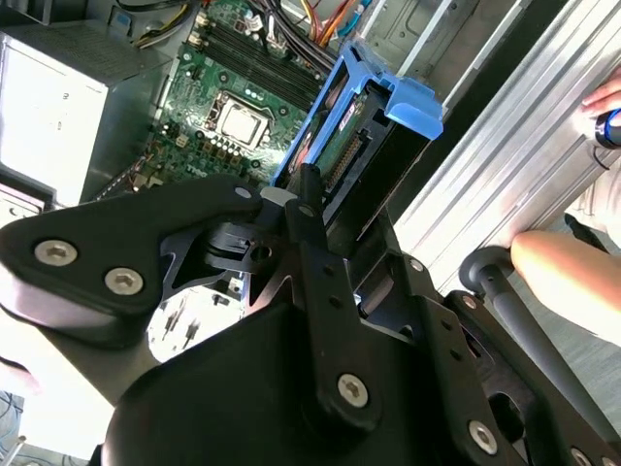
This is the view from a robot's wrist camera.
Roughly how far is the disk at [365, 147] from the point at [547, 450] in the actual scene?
The Euclidean distance from the disk at [365, 147] to the point at [547, 450] measures 97 mm.
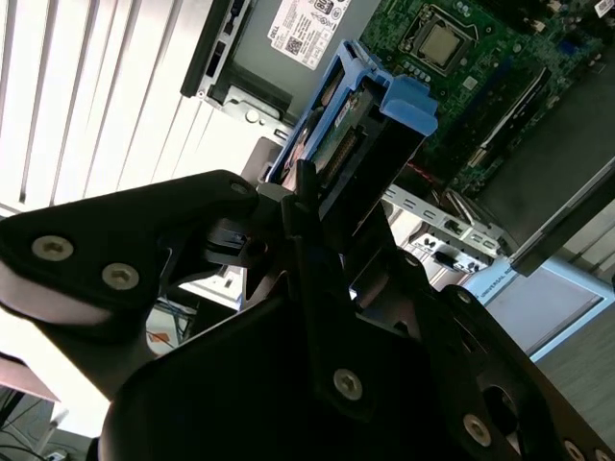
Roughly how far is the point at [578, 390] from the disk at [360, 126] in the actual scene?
The Euclidean distance from the point at [578, 390] to the disk at [360, 126] measures 2567 mm.
